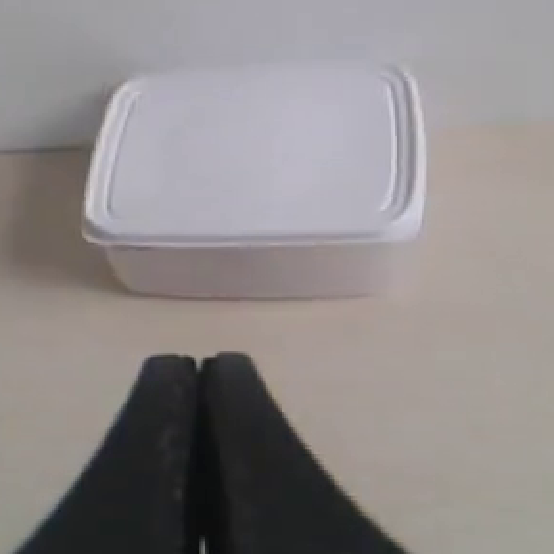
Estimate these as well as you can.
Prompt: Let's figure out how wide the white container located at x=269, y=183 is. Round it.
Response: 17 cm

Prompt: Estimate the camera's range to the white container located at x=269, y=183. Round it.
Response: 48 cm

